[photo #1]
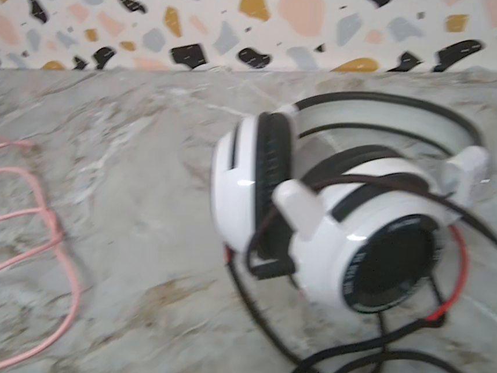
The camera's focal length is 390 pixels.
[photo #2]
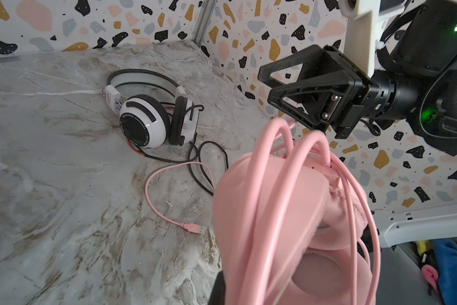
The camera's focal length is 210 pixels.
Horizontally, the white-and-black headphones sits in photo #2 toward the left.
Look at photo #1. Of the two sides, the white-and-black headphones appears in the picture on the right.
